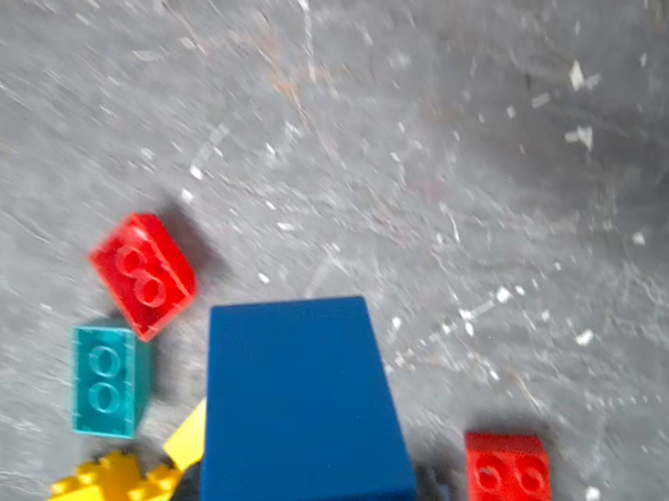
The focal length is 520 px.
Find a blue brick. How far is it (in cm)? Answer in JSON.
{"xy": [112, 356], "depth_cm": 24.8}
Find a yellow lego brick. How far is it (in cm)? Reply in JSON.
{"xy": [180, 440], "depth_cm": 22.3}
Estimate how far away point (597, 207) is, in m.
0.221
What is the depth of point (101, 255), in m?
0.243
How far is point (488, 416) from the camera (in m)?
0.229
